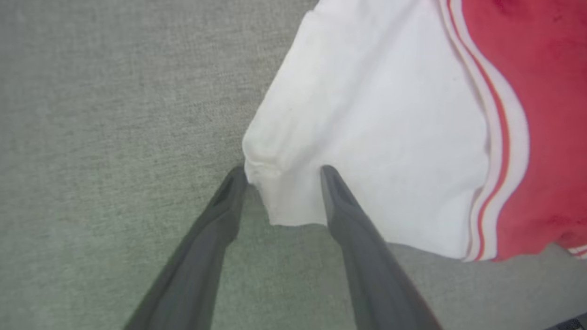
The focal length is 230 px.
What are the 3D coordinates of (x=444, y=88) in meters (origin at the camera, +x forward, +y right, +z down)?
(0.117, 0.079, -0.040)

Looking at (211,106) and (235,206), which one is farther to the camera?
(211,106)

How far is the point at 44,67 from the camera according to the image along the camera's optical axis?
107 mm

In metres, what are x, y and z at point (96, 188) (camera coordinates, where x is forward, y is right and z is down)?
(0.107, -0.095, 0.012)

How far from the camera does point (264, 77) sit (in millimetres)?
112

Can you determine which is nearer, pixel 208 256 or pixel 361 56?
pixel 208 256

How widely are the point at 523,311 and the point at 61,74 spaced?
28.9 centimetres

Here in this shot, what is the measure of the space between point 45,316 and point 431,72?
0.230m

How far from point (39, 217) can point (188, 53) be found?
0.109m

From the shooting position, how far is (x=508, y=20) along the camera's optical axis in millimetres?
118

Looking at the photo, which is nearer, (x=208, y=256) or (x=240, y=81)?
(x=208, y=256)

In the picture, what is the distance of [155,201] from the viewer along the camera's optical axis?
4.28 inches

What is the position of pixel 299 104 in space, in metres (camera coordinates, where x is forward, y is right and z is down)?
(0.109, 0.003, -0.029)

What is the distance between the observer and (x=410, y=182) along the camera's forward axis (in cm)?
11.6

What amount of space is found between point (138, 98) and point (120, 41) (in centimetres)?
3.2

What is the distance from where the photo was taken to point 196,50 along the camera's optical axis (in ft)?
0.362

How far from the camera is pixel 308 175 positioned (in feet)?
0.365

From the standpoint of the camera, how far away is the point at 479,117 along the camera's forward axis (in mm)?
118

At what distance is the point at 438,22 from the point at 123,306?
215 mm

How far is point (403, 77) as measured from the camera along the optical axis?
0.378 feet

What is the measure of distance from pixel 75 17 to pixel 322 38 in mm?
129
